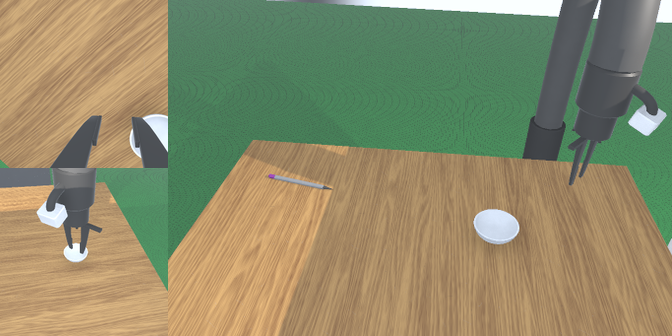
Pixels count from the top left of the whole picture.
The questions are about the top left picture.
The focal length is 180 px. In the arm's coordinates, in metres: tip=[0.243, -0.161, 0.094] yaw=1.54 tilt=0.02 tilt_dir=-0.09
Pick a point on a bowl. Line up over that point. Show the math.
Bowl: pixel (164, 133)
Spot straight below the gripper: (118, 76)
Offset right in the image ≈ 0.081 m
Offset up in the image ≈ -0.096 m
Image right, in the arm's axes = (cos(yaw), sin(yaw)) = (cos(1.54), sin(1.54)) = (0.031, 1.000)
Image up, in the arm's axes = (-sin(yaw), cos(yaw)) = (-1.000, 0.031)
Move = offset right · image right + offset up · image up = 0.081 · (0.031, 1.000) + (-0.096) · (-1.000, 0.031) = (0.099, 0.078) m
Goal = tip + move = (0.243, -0.161) + (0.099, 0.078) = (0.342, -0.083) m
Length of the move = √(0.099² + 0.078²) = 0.126 m
Already lined up (within 0.02 m)? 0.126 ≥ 0.02, so no
